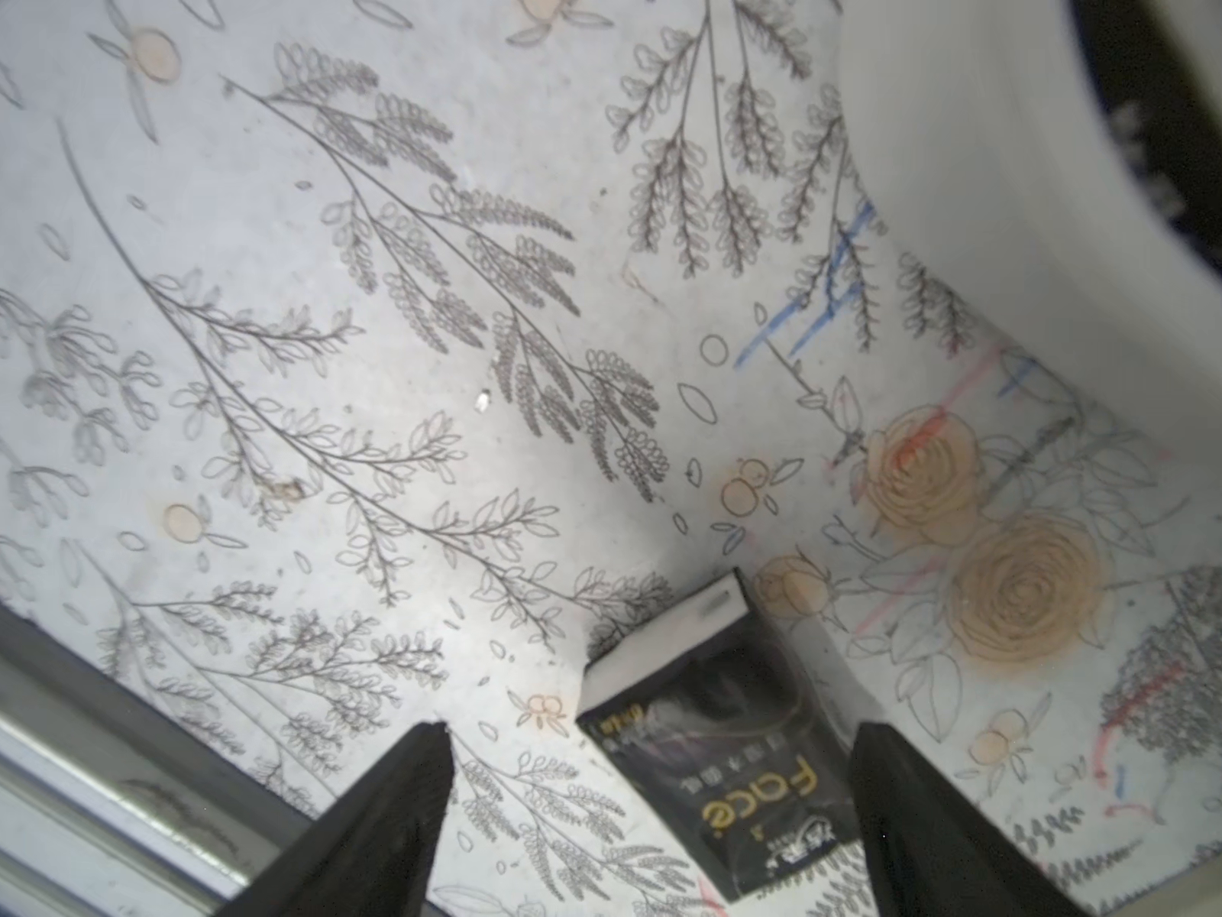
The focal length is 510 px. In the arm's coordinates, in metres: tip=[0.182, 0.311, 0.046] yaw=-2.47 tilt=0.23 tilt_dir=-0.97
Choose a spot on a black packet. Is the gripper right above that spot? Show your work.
Black packet: at (725, 746)
Where the gripper would land: (652, 701)
Error right in the image ≈ 0.015 m
Error up in the image ≈ -0.010 m
Image right, in the arm's axes = (cos(yaw), sin(yaw)) = (cos(-2.47), sin(-2.47)) = (-0.783, -0.622)
Image up, in the arm's axes = (-sin(yaw), cos(yaw)) = (0.622, -0.783)
Move = error right * image right + error up * image up = 0.015 * (-0.783, -0.622) + (-0.010) * (0.622, -0.783) = (-0.018, -0.001) m
Target = tip + move = (0.182, 0.311) + (-0.018, -0.001) = (0.164, 0.310) m
Length of the move = sqrt((-0.018)^2 + (-0.001)^2) = 0.018 m
Lined up (within 0.02 m)? 0.018 < 0.02, so yes
